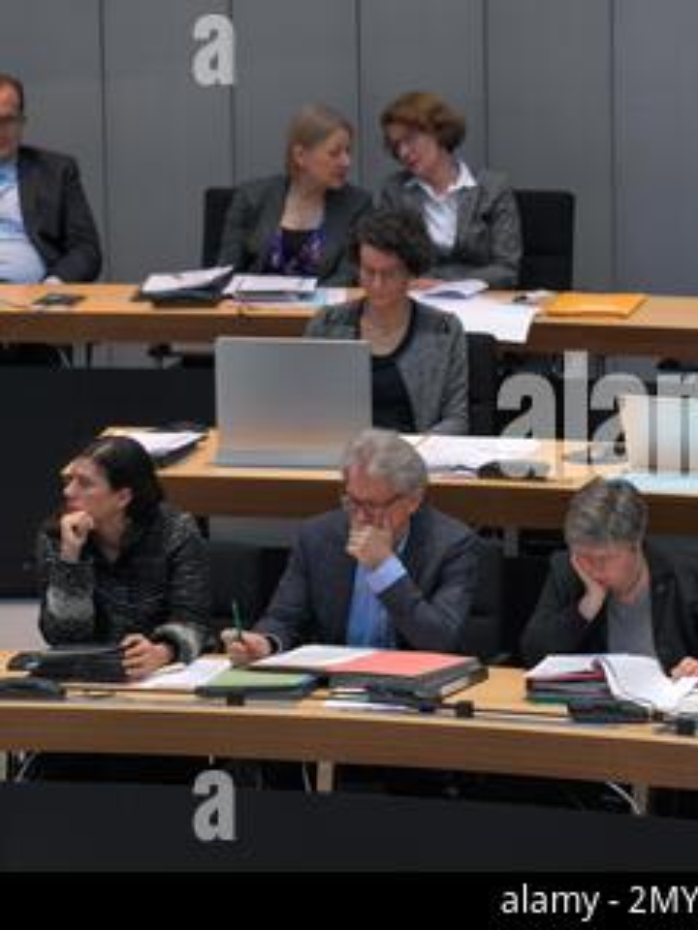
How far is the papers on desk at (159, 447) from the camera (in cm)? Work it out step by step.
Endpoints: (113, 434), (203, 435)
Actual size ≈ 25.0 cm
Apparent size = √((203 − 113)² + (435 − 434)²) = 90 px
Focal length ≈ 4470 px
Distance = focal length × actual size ÷ apparent size = 4470 × 25.0 ÷ 90 = 1241.7 cm
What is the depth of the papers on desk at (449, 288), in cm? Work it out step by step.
Endpoints: (411, 288), (488, 289)
Actual size ≈ 24.6 cm
Apparent size = √((488 − 411)² + (289 − 288)²) = 77 px
Distance = focal length × actual size ÷ apparent size = 4470 × 24.6 ÷ 77 = 1428.1 cm
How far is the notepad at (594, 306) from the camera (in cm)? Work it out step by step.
Endpoints: (544, 304), (640, 306)
Actual size ≈ 30.9 cm
Apparent size = √((640 − 544)² + (306 − 304)²) = 96 px
Distance = focal length × actual size ÷ apparent size = 4470 × 30.9 ÷ 96 = 1438.8 cm
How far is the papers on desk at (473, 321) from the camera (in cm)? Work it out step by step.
Endpoints: (416, 299), (533, 320)
Actual size ≈ 37.3 cm
Apparent size = √((533 − 416)² + (320 − 299)²) = 119 px
Distance = focal length × actual size ÷ apparent size = 4470 × 37.3 ÷ 119 = 1401.1 cm
